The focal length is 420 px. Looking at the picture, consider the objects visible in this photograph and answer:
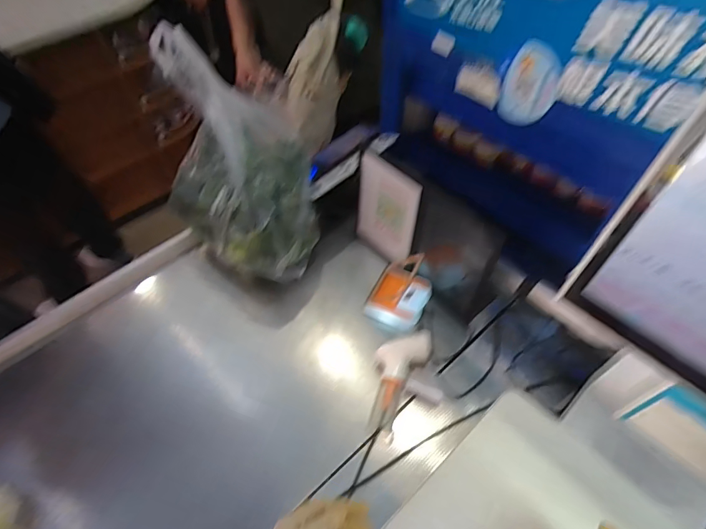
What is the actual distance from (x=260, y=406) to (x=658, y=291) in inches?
22.79

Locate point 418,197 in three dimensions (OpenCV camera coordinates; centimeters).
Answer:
(10.4, -10.4, 66.9)

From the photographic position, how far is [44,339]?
779 mm

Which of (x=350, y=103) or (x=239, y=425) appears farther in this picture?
(x=350, y=103)

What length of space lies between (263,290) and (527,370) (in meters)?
0.485

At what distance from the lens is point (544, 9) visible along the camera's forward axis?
52.3 centimetres

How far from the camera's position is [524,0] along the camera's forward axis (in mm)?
537

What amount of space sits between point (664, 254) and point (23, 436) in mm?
955

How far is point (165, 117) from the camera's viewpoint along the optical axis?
1.867 meters

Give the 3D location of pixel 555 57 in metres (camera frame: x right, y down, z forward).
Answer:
(0.257, -0.261, 0.541)

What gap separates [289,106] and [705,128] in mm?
960

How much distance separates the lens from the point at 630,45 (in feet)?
1.551

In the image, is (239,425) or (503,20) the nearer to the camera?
(503,20)

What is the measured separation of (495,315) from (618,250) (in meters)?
0.403

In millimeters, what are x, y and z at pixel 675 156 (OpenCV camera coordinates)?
(230, -76, 300)

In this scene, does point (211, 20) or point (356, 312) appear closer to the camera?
point (356, 312)

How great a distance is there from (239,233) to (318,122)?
543 mm

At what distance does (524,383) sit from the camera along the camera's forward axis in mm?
650

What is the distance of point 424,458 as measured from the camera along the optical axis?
2.002 feet

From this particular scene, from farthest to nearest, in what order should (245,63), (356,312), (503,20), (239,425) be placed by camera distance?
(245,63) > (356,312) > (239,425) > (503,20)

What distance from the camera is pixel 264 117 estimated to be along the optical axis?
69.8 centimetres

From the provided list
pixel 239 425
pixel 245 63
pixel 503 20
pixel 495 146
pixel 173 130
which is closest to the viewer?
pixel 503 20

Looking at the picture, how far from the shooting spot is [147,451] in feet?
2.216
